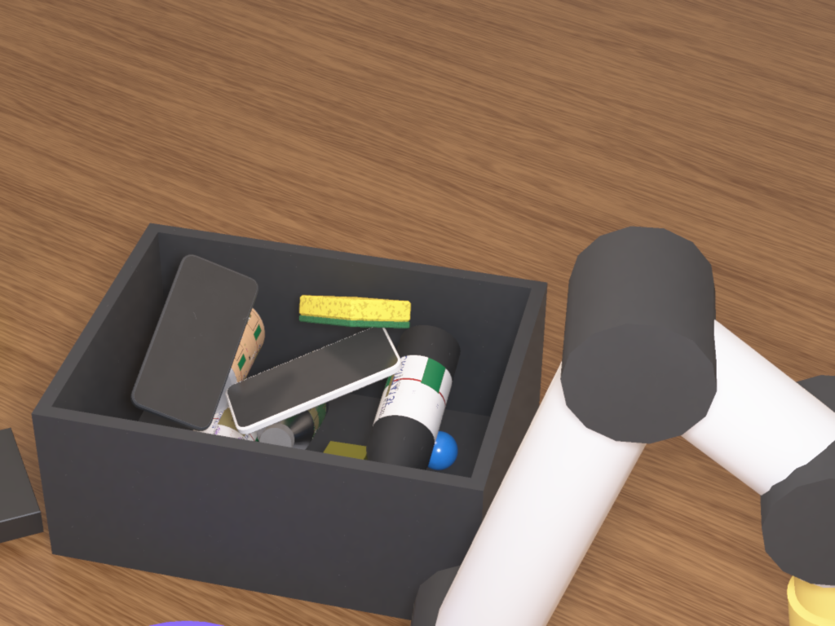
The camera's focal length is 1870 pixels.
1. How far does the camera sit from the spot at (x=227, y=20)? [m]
Around 2.54 metres
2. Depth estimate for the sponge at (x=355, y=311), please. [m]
Around 1.70 metres
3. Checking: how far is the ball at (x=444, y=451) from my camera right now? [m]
Around 1.80 metres
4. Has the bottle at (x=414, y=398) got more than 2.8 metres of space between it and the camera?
No
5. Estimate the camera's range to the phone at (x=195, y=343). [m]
Around 1.73 metres
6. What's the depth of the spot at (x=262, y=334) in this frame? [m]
Around 1.83 metres
